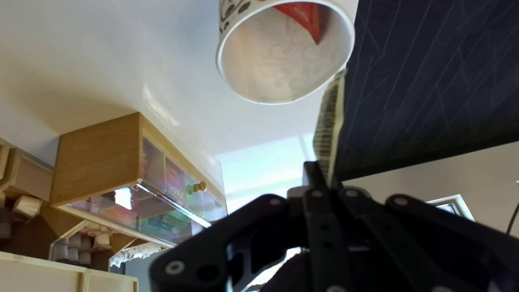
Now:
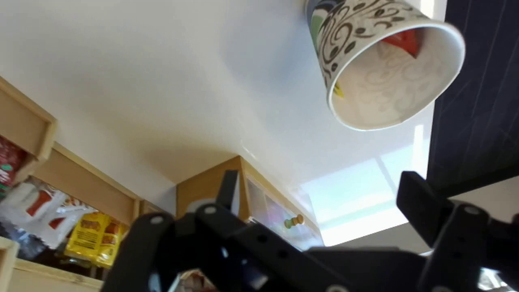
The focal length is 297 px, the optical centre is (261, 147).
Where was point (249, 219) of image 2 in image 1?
[138, 181]
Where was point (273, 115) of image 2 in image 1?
[178, 74]
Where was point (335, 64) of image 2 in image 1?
[228, 23]
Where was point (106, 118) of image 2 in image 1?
out of view
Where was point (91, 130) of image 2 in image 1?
out of view
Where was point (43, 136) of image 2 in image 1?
out of view
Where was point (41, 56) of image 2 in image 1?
out of view
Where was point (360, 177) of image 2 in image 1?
[267, 151]
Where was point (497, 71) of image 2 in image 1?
[409, 73]
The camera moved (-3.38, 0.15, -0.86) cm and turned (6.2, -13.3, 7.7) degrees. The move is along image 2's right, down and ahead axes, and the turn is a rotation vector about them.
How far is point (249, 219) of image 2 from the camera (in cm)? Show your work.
Match in image 1: (138, 181)
Lens distortion: small
With the camera's turn undone = (138, 181) rotated by (-6.2, 13.3, -7.7) degrees = (219, 222)
Disparity in x = 219 - 249 = -30 px
Pixels from centre = 219 - 261 = -42 px
Depth = (focal length * move right - pixels from centre * move ahead) / disparity = (297 * (-3.38) - (-42) * (-0.86)) / (-30) = (-1003.86 - 36.12) / (-30) = -1039.98 / (-30) = 34.7 cm
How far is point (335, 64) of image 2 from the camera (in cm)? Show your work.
Match in image 1: (228, 23)
Lens distortion: small
With the camera's turn undone = (228, 23) rotated by (-6.2, 13.3, -7.7) degrees = (283, 60)
Disparity in x = 283 - 335 = -52 px
Pixels from centre = 283 - 261 = 22 px
Depth = (focal length * move right - pixels from centre * move ahead) / disparity = (297 * (-3.38) - 22 * (-0.86)) / (-52) = (-1003.86 - (-18.92)) / (-52) = -984.94 / (-52) = 18.9 cm
